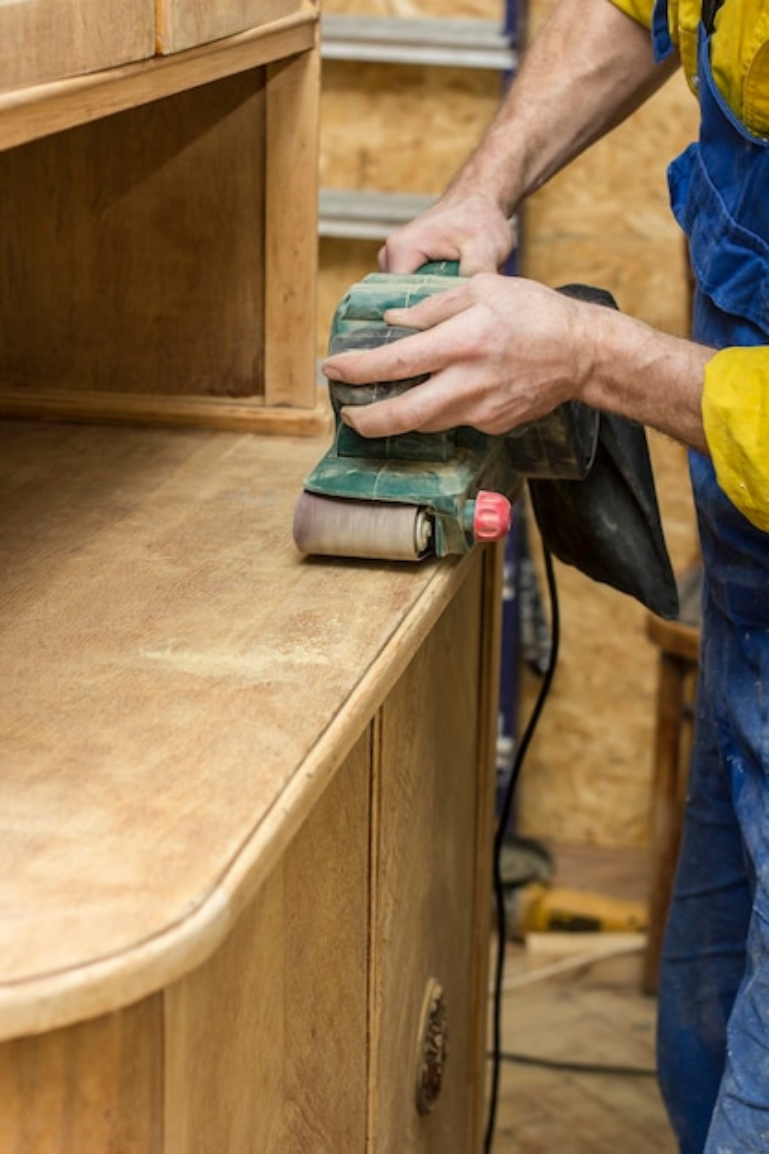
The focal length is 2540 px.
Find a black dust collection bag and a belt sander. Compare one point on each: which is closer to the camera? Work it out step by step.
Black dust collection bag: pixel (609, 509), depth: about 200.2 cm
Belt sander: pixel (423, 465), depth: about 178.2 cm
Compare the depths: 178.2 < 200.2
Closer to the camera: belt sander
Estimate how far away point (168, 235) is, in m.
2.15
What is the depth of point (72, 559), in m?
1.79
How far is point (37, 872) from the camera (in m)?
1.38
